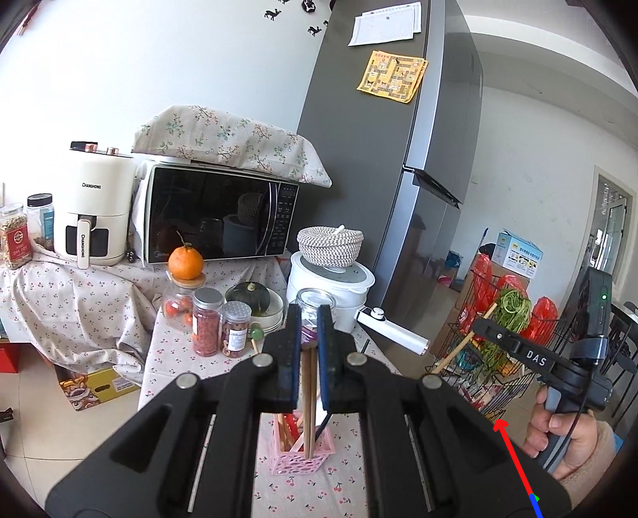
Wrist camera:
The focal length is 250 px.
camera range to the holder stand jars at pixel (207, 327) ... 434 mm.
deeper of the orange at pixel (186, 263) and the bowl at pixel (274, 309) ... The bowl.
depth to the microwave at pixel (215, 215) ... 606 mm.
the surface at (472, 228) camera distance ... 2399 mm.
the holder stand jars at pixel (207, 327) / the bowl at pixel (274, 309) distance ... 198 mm.
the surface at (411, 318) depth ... 1213 mm.
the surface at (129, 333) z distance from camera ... 498 mm.
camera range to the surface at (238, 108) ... 815 mm.
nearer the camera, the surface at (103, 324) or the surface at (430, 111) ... The surface at (103, 324).
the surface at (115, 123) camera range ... 534 mm.
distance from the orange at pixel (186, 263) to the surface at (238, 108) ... 674 mm.
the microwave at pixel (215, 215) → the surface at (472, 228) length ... 2812 mm.
